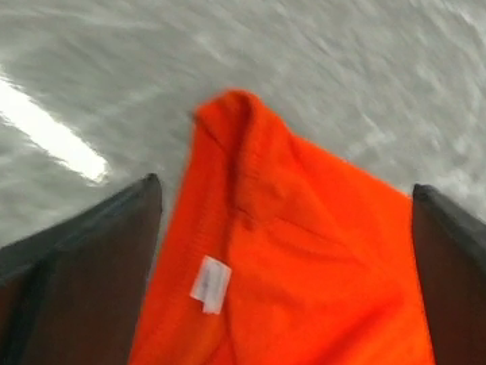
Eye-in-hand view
How far left or right should I steer the arm to line up with the cloth located at column 315, row 360?
Answer: Right: 12 mm
What depth does the camera see the cloth located at column 315, row 360 at?
Answer: 343 mm
Identify whether the white label located at column 213, row 279 is left or right of the gripper in the image.
Answer: Left
Would moving the gripper 28 mm in its pointing direction leave it still before the white label located at column 213, row 279?
Answer: Yes
